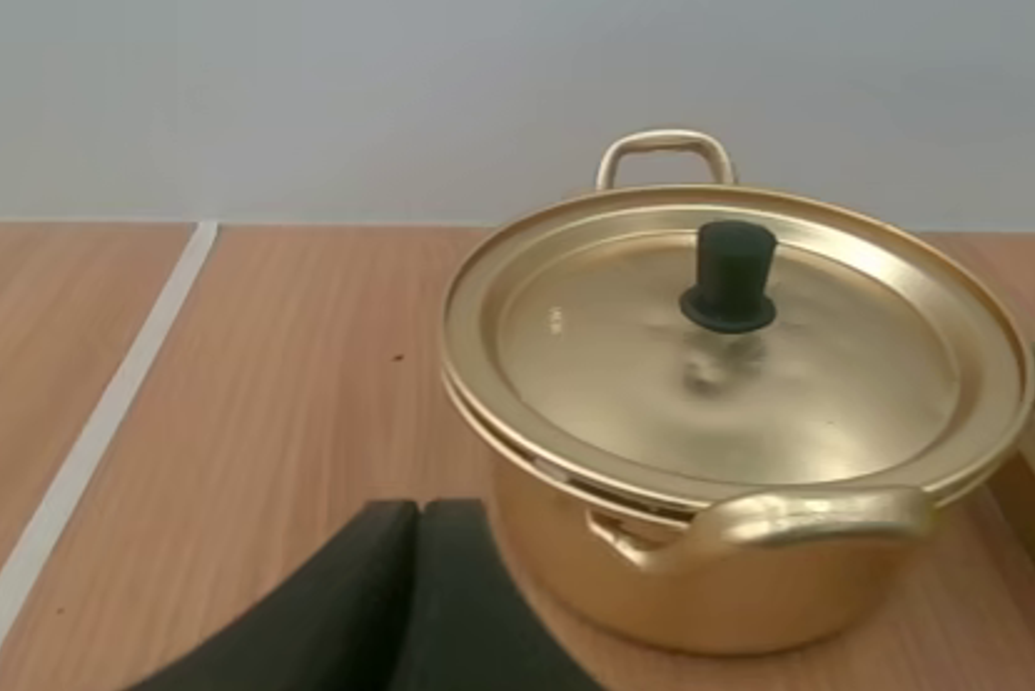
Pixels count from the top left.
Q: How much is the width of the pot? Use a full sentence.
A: The true width of the pot is 164 mm.
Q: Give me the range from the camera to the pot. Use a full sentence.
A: The range from the camera to the pot is 262 mm.
